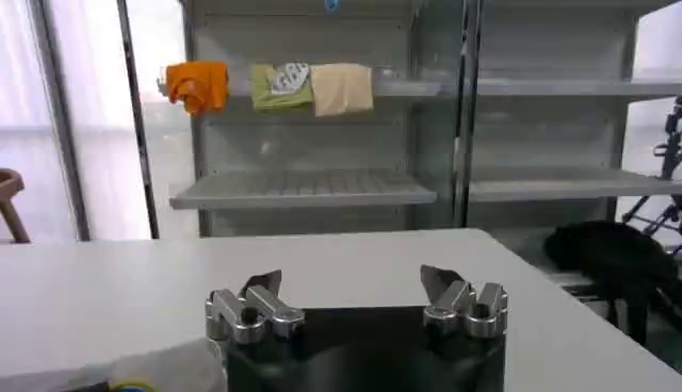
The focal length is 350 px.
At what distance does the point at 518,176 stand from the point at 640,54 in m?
0.856

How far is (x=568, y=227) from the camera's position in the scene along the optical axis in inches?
57.71

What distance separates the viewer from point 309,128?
1.509m

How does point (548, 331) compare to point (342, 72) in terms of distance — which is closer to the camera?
point (548, 331)

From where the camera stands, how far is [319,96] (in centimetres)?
111.0

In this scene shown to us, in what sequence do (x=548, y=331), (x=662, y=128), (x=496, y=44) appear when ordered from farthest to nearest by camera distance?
1. (x=662, y=128)
2. (x=496, y=44)
3. (x=548, y=331)

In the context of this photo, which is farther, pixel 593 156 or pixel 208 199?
pixel 593 156

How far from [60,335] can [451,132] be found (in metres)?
1.047

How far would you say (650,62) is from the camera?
63.59 inches

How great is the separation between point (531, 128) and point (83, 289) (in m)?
1.670

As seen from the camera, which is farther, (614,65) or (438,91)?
(614,65)

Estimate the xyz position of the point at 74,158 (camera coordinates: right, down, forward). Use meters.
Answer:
(-1.321, -0.217, 1.701)

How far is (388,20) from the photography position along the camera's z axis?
1451mm

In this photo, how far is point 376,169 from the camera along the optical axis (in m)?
1.573

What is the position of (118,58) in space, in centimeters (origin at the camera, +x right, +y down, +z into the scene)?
(-103.8, -66.3, 160.2)

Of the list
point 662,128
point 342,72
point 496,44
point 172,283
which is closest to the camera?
point 172,283

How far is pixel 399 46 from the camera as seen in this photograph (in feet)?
4.856

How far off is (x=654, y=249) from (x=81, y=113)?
7.962ft

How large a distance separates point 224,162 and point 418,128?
0.841m

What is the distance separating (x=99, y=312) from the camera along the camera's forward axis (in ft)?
1.370

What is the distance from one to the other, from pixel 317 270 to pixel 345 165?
1.071m

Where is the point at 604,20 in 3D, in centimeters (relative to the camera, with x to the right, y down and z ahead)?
(110.6, -77.4, 148.7)

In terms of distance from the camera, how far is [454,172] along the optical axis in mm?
1117
